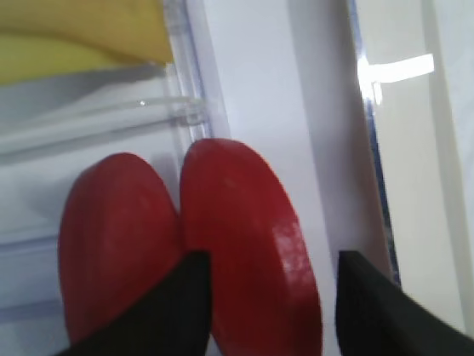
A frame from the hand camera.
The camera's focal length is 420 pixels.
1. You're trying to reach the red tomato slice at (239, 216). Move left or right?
Left
